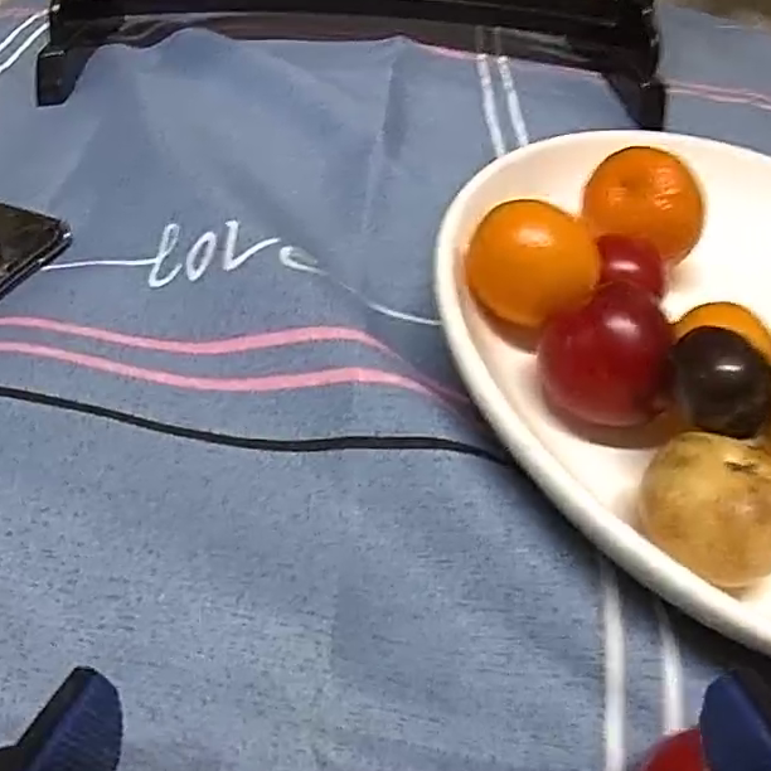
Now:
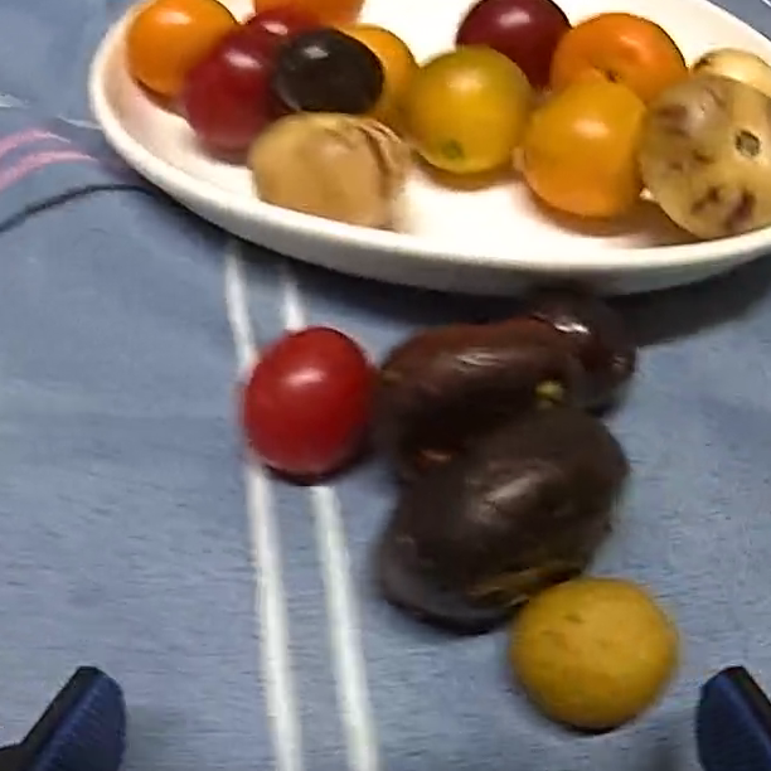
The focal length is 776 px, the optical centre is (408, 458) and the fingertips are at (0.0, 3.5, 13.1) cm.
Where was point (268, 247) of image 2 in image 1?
[648, 587]
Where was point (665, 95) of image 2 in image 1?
out of view
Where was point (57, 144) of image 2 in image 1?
[378, 356]
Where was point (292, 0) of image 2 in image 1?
[634, 229]
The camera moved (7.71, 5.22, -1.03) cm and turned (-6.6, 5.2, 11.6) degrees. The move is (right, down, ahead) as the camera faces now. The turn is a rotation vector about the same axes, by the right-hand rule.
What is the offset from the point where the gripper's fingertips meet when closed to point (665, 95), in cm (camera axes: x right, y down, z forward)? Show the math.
Same point in image 1: out of view, so can't triangulate
Depth by eye: about 17.1 cm
Right of the camera: about 6.4 cm
Down from the camera: about -9.1 cm
From the fingertips = (right, down, depth) - fingertips = (6.4, -9.1, 17.1) - (0.0, 3.5, 13.1) = (6.4, -12.6, 4.0) cm
Would the fingertips close on that exact spot? no
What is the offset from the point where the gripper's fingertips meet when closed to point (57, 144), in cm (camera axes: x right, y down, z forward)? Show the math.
Same point in image 1: (378, 356)
Lens distortion: too large to triangulate
Depth by eye: about 21.4 cm
Right of the camera: about -11.2 cm
Down from the camera: about -10.0 cm
From the fingertips = (right, down, depth) - fingertips = (-11.2, -10.0, 21.4) - (0.0, 3.5, 13.1) = (-11.2, -13.5, 8.3) cm
Would the fingertips close on that exact spot? no
